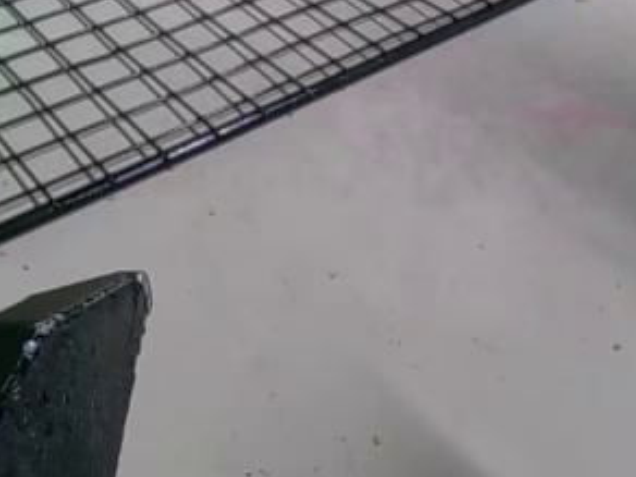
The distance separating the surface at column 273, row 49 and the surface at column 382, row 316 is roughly 3 inches.
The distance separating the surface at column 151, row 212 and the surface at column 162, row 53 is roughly 2 inches.
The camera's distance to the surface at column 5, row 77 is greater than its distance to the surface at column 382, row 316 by 2 inches.
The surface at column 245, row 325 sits 6 inches from the camera.
